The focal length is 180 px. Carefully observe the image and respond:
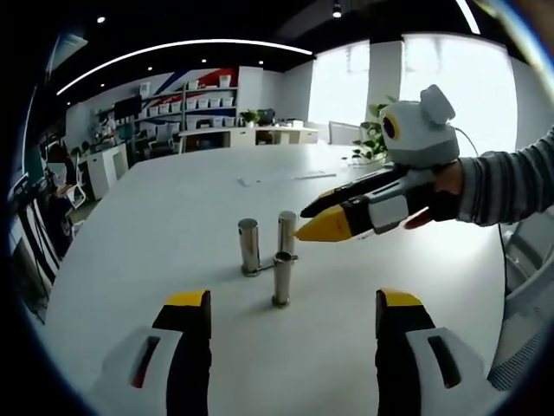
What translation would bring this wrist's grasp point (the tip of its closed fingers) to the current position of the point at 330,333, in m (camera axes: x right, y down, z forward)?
(0.035, 0.052, 0.022)

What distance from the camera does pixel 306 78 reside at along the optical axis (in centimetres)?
379.6

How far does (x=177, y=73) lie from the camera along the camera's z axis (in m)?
3.34

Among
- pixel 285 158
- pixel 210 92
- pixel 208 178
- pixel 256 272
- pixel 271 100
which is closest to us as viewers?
pixel 256 272

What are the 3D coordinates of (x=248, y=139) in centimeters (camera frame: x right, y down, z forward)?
(-62.1, -111.2, 261.3)

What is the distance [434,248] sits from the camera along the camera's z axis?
25.0cm

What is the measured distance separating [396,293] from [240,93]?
219.84 inches

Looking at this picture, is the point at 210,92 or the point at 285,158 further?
the point at 210,92

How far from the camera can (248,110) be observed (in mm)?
2917

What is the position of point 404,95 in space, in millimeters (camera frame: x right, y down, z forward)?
(1705, -1700, 1883)

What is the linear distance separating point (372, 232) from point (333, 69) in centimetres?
419.4

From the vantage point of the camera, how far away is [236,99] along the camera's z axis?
13.767 feet

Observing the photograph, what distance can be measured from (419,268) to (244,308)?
0.791ft

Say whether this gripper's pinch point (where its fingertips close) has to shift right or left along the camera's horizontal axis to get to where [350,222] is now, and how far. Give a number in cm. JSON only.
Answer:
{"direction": "right", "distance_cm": 5.0}

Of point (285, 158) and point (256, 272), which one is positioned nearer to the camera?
point (256, 272)

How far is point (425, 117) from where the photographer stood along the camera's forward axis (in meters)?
0.11

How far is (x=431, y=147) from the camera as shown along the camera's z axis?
0.363ft

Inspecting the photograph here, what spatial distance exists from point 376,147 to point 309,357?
795mm

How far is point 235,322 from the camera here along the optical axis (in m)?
0.14

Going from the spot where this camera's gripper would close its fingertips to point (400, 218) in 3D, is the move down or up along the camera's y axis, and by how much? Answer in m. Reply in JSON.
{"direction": "up", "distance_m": 0.053}

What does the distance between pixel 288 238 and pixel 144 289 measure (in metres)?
0.18

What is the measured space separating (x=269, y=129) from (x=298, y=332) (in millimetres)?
3235

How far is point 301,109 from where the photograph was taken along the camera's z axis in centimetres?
428.8

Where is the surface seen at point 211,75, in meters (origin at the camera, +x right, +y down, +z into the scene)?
(-2.188, -3.862, 3.813)

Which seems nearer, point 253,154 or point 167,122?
point 253,154

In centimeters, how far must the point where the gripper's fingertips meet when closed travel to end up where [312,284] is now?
8.1

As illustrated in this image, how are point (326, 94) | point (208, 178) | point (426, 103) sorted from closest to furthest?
point (426, 103) → point (208, 178) → point (326, 94)
